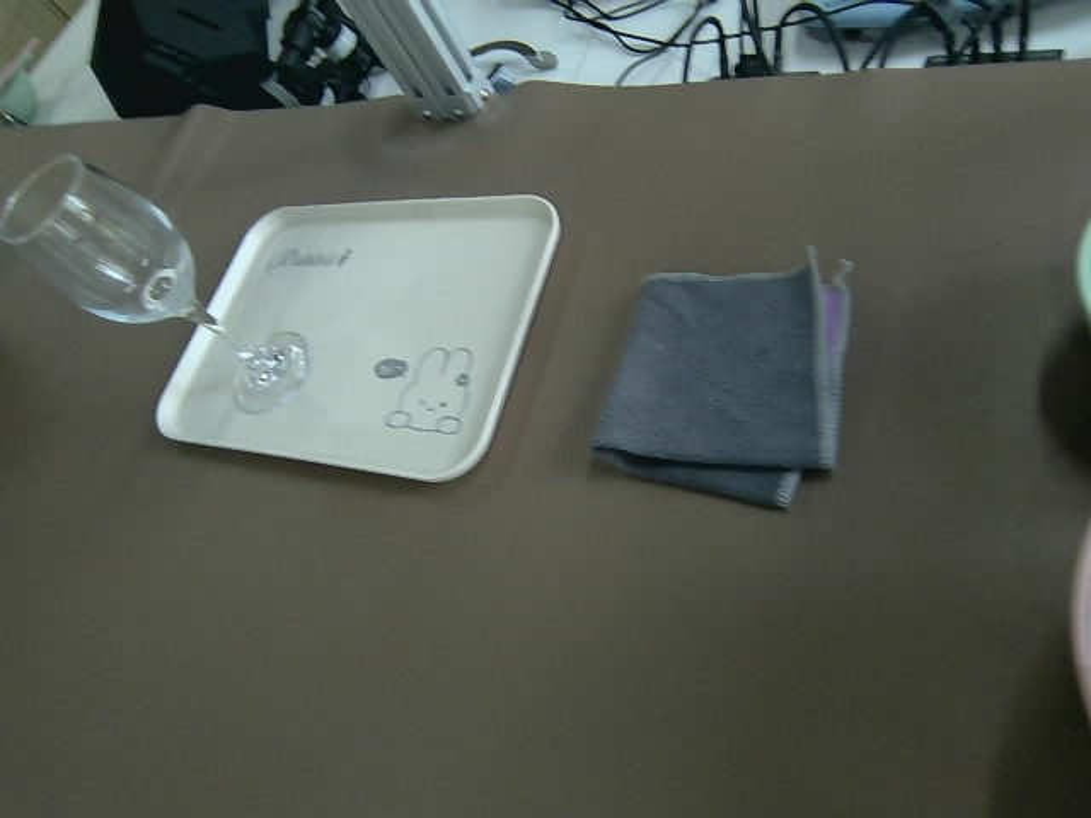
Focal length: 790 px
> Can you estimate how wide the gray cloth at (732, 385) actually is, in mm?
Approximately 122 mm.
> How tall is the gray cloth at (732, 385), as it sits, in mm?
Its top is 16 mm up.
